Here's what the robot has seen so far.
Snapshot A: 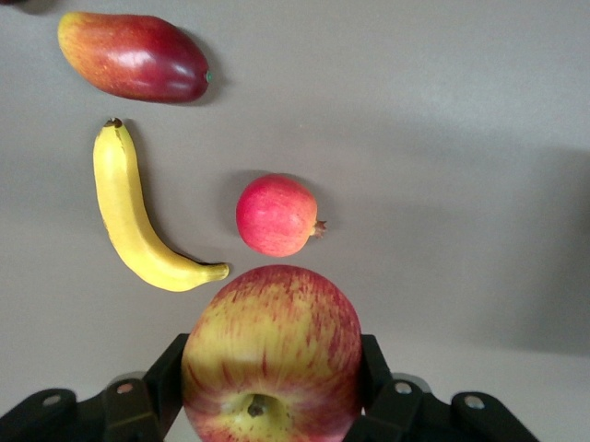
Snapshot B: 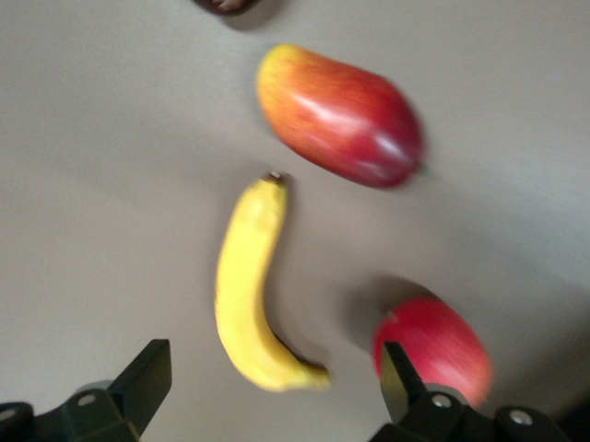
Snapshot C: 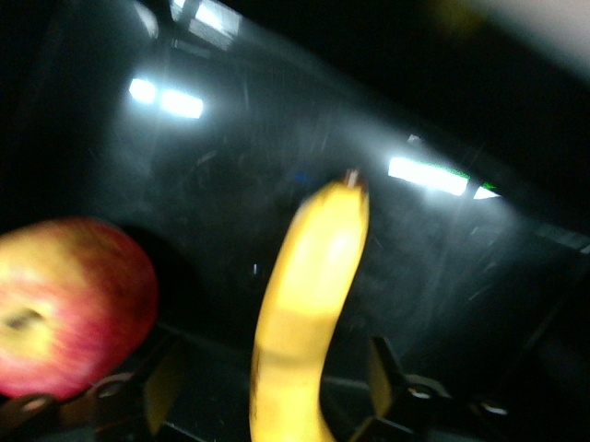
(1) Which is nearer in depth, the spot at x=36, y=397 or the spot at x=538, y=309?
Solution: spot at x=36, y=397
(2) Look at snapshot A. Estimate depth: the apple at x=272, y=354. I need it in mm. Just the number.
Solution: 116
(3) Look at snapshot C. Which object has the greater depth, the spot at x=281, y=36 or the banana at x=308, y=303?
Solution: spot at x=281, y=36
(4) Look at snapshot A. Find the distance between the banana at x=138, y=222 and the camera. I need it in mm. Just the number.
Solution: 352
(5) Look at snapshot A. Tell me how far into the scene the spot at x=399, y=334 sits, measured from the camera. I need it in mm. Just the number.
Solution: 453
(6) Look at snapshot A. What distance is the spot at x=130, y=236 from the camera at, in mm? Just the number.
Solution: 350
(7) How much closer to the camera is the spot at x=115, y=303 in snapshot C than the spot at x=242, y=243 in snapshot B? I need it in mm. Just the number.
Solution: 123
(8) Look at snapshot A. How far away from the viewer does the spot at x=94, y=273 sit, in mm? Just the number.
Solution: 403
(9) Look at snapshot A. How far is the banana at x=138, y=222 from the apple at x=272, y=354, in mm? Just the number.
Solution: 283
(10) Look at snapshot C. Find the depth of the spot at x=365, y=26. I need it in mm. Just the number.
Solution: 166
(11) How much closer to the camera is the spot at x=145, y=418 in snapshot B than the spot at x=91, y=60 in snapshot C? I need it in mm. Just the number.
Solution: 49
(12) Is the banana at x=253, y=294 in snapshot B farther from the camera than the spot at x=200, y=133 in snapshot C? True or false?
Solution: true
